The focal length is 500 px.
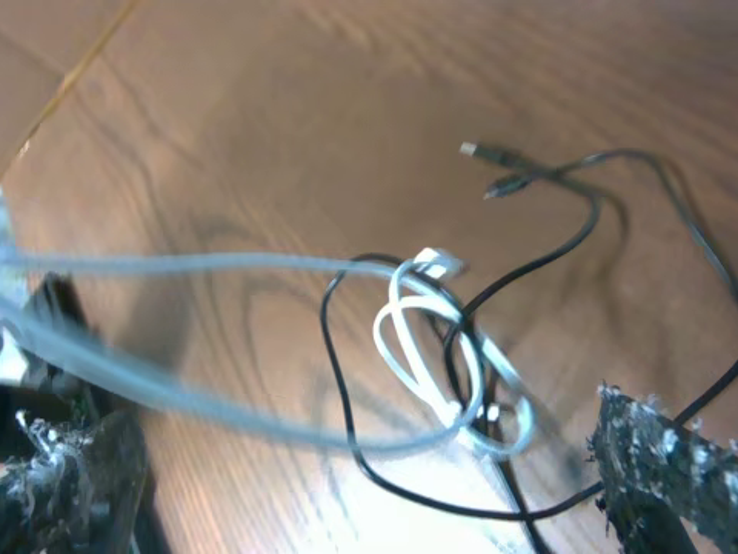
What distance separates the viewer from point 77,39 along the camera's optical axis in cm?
72.1

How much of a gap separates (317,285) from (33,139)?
0.662 metres

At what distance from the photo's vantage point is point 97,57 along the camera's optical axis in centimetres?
73.7

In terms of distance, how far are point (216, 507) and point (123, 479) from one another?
0.294 m

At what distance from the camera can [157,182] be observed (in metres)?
0.525

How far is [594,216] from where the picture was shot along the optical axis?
0.280m

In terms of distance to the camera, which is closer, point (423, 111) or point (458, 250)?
point (458, 250)

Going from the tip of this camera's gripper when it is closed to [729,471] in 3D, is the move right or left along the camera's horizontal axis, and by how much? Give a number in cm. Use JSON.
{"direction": "right", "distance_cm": 4.9}

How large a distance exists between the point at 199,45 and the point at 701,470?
0.650 m

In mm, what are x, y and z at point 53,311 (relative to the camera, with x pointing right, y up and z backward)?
(-326, -36, -503)

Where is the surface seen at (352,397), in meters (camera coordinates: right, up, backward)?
(-0.010, -0.077, -0.317)

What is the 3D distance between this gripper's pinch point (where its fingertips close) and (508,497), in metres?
0.190

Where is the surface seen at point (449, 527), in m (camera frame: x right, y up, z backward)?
(0.042, -0.131, -0.262)

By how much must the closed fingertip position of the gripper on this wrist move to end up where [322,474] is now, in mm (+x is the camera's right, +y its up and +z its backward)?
(-26, -88, -214)

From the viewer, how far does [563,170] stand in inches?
11.83

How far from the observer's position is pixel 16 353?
0.442m

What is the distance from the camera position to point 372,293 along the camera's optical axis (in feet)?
1.108

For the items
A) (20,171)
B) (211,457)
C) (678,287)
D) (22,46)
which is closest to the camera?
(678,287)

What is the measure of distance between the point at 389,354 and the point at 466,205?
0.108 metres

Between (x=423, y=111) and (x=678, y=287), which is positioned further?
(x=423, y=111)

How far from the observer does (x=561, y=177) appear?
29.9 centimetres

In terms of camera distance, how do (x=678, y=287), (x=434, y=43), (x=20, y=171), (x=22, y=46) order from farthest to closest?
1. (x=20, y=171)
2. (x=22, y=46)
3. (x=434, y=43)
4. (x=678, y=287)

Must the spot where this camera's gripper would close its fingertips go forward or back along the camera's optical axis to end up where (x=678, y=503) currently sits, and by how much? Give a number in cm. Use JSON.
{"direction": "back", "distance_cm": 2.6}

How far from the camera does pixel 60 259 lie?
57.5 cm

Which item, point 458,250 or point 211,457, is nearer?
point 458,250

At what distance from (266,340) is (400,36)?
272 mm

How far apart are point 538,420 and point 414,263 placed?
0.404 feet
